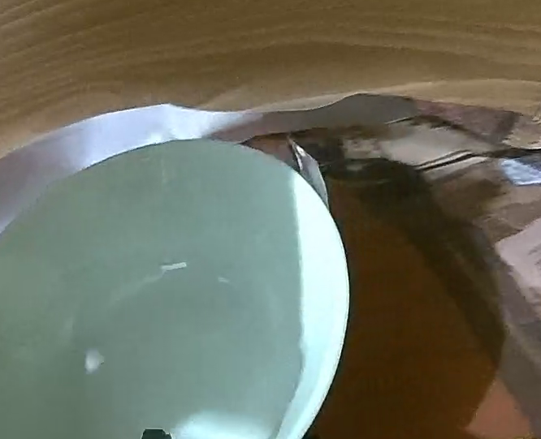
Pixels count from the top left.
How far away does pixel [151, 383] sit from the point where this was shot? 0.168 m
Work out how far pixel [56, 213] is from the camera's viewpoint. 0.190 m
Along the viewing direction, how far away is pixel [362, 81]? 0.258 m
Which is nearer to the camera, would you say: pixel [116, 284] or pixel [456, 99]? Pixel [116, 284]
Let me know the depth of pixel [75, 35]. 0.254 m
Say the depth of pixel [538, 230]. 0.206 m
